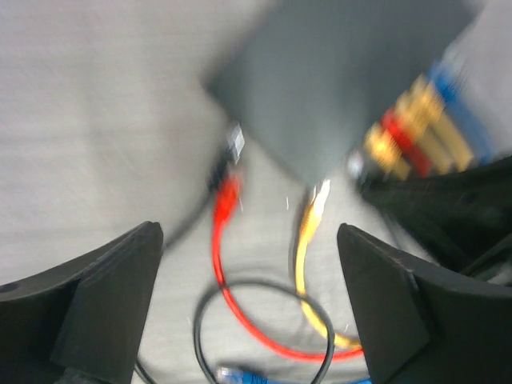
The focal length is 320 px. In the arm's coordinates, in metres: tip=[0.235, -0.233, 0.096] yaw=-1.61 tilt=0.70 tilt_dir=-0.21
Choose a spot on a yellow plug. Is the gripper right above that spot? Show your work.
Yellow plug: pixel (427, 103)
Where the gripper would land: (236, 200)
Offset right in the image ≈ 0.130 m
Offset up in the image ≈ 0.067 m
Image right, in the arm's axes = (cos(yaw), sin(yaw)) = (cos(-1.61), sin(-1.61)) = (-0.039, -0.999)
Image up, in the arm's axes = (-sin(yaw), cos(yaw)) = (0.999, -0.039)
Move = offset right × image right + offset up × image up = 0.130 × (-0.039, -0.999) + 0.067 × (0.999, -0.039) = (0.062, -0.132) m
Goal = tip + move = (0.235, -0.233) + (0.062, -0.132) = (0.297, -0.365) m
Length of the move = √(0.062² + (-0.132)²) = 0.146 m
Lined up (within 0.02 m)? 0.146 ≥ 0.02, so no
